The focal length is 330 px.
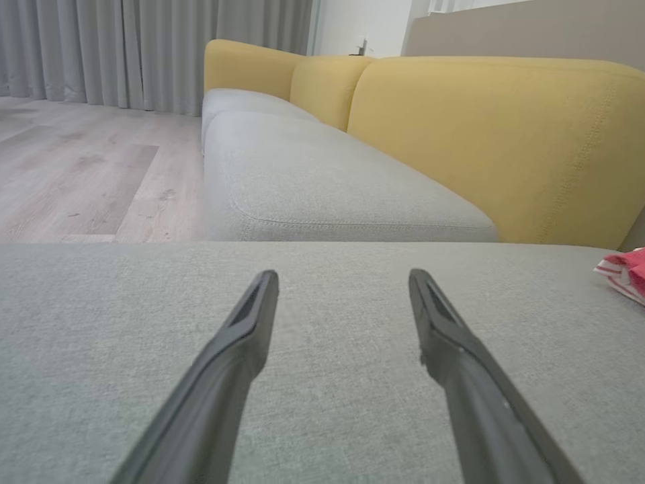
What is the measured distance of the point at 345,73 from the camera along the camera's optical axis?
1560 millimetres

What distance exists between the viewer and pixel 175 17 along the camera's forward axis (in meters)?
2.87

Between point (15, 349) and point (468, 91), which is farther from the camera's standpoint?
point (468, 91)

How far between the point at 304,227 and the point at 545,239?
1.653 feet

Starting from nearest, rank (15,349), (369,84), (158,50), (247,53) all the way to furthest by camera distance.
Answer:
(15,349)
(369,84)
(247,53)
(158,50)

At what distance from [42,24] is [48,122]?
3.739ft

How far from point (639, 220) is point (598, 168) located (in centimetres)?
26.5

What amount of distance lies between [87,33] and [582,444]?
3.75 meters

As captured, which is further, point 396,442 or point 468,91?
point 468,91

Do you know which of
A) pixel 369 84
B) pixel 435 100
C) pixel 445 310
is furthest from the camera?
pixel 369 84

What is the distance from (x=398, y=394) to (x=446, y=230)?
47.0 centimetres

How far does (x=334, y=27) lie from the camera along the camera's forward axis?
259.1cm

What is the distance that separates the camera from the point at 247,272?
0.901ft

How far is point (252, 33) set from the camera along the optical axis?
310.4cm

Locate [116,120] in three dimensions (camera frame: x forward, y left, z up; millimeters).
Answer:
(2524, 1529, 902)

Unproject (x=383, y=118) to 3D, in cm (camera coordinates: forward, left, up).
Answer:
(123.8, -22.8, 46.3)

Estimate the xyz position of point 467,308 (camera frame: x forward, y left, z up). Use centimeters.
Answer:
(25.8, -11.8, -5.4)

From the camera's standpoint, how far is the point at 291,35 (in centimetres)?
321.6

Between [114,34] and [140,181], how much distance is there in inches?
85.60

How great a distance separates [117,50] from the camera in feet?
9.33

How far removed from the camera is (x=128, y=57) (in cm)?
289.8

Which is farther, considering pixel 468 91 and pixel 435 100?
pixel 435 100

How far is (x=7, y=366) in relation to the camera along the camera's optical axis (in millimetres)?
162
